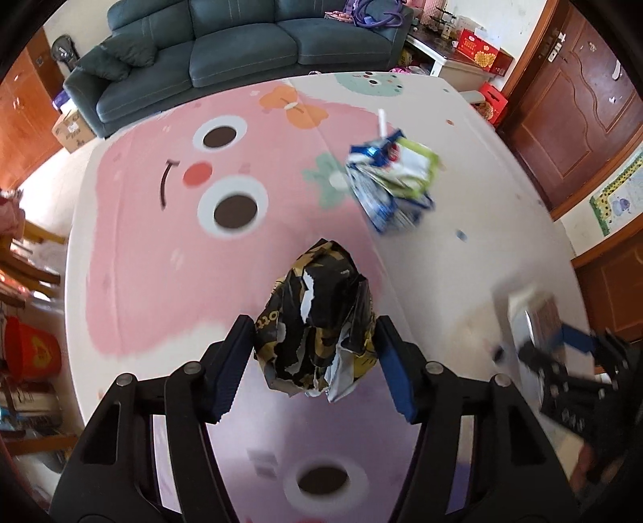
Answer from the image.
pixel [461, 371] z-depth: 0.181 m
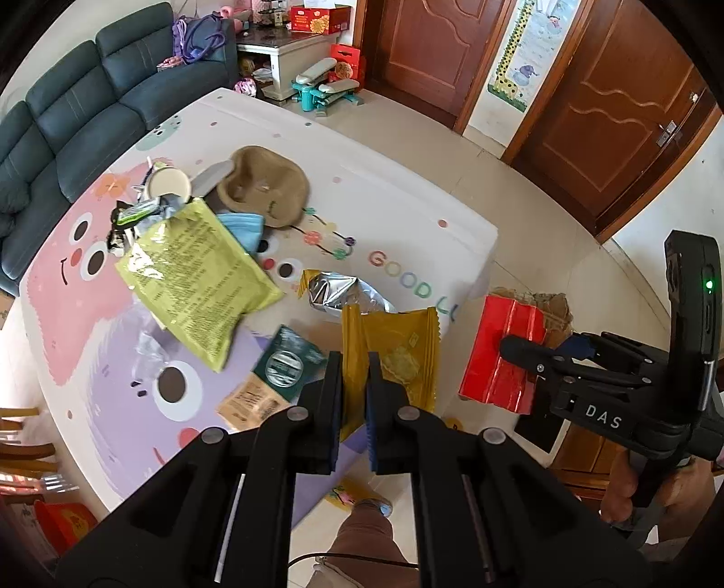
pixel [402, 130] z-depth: 1.563 m
